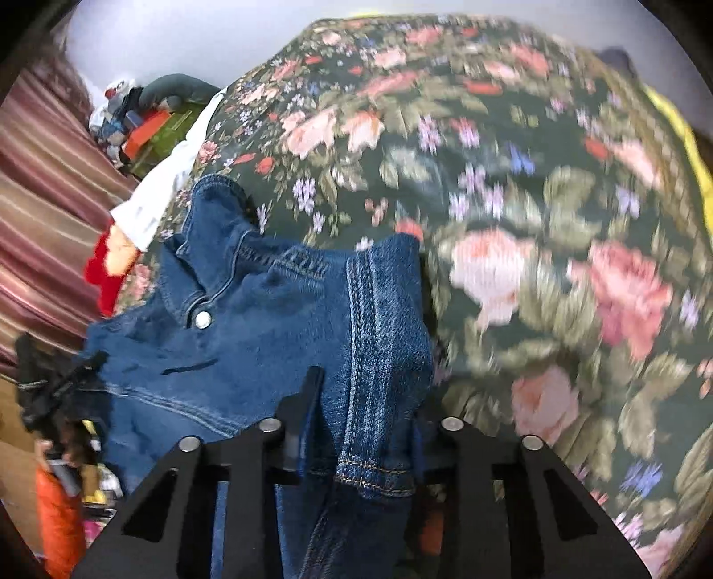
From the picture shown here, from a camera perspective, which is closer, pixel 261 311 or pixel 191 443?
pixel 191 443

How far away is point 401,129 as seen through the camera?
0.141 metres

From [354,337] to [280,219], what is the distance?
13.9 centimetres

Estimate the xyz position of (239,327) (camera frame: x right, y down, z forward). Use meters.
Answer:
(-0.097, 0.022, 0.206)

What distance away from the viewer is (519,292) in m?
0.106

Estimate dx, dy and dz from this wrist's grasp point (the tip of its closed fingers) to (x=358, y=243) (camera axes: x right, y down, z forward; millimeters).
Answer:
(-2, -69, 28)

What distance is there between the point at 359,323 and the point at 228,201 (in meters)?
0.162

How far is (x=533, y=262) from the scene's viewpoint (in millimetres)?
104

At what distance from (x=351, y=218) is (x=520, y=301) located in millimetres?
108

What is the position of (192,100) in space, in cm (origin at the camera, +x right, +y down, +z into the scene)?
(-91.4, -109.0, 97.8)

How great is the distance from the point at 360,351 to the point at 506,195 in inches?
4.14

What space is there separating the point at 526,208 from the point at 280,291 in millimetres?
150

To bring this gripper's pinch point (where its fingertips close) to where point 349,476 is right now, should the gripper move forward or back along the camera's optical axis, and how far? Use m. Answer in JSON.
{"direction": "back", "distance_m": 0.045}

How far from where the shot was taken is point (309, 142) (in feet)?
0.604

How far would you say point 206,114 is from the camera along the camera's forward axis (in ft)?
1.568

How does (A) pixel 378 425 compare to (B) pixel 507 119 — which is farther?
(B) pixel 507 119

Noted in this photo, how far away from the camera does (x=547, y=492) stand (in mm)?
45

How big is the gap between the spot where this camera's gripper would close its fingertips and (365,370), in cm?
3.5

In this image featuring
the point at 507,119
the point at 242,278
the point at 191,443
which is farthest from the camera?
the point at 242,278

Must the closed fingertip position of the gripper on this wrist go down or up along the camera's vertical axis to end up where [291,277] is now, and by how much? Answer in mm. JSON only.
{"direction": "up", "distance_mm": 50}

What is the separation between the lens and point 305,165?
0.186 meters

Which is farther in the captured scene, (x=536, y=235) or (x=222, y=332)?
(x=222, y=332)

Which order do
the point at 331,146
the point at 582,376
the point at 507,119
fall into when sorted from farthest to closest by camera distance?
1. the point at 331,146
2. the point at 507,119
3. the point at 582,376

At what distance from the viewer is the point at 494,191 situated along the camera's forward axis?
0.396 ft

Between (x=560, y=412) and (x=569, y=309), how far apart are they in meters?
0.045

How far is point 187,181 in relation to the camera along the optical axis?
380mm

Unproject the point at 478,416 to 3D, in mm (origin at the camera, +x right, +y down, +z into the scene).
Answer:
(53, 52, 106)
